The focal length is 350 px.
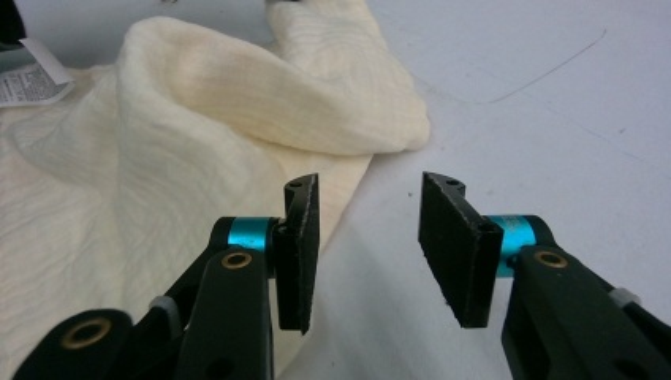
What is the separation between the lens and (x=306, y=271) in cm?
7.9

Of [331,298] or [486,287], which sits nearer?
[486,287]

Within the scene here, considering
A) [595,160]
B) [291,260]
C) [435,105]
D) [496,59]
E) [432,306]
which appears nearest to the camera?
[291,260]

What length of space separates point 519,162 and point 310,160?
10.6cm

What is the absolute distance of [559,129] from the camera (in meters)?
0.184

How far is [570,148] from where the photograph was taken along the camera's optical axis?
0.175 m

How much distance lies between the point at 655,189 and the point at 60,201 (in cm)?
29.8

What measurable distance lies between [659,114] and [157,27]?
0.251 meters

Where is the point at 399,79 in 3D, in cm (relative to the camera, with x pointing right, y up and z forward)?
(3.6, 6.2, 19.4)

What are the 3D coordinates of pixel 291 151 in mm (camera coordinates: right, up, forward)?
(-22, 20, 177)

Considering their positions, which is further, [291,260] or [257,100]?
[257,100]

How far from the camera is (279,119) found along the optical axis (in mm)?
162

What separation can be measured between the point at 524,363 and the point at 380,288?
7.8 centimetres

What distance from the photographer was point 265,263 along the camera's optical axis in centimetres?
6.7

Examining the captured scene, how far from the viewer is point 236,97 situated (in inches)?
5.88

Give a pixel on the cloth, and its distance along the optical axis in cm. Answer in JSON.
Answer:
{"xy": [159, 159], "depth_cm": 12.7}

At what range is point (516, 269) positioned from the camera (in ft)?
0.227

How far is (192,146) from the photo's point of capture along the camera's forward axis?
119mm
